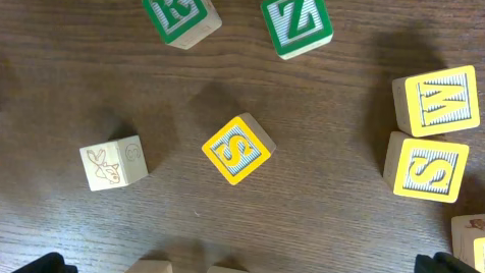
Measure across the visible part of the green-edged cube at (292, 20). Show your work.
Actual size ≈ 3.0 cm
Endpoints: (268, 29), (326, 9)
Size in pixels = sqrt((326 - 268)^2 + (29 - 9)^2) = 61 px
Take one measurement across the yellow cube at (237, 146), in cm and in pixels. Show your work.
Actual size ≈ 3.0 cm
Endpoints: (223, 128), (256, 168)
Size in pixels = sqrt((256 - 223)^2 + (168 - 128)^2) = 52 px
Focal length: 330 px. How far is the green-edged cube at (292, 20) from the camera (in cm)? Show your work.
Depth = focal length * actual size / size in pixels = 330 * 3.0 / 61 = 16.2 cm
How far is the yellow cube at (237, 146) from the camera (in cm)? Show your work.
Depth = focal length * actual size / size in pixels = 330 * 3.0 / 52 = 19.0 cm
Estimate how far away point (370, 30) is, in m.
0.189
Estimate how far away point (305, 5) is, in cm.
16.7
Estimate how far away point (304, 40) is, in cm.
17.0
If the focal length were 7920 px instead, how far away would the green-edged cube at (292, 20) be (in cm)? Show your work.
Depth = focal length * actual size / size in pixels = 7920 * 3.0 / 61 = 389.5 cm
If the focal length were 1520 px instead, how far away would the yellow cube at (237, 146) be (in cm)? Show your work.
Depth = focal length * actual size / size in pixels = 1520 * 3.0 / 52 = 87.7 cm
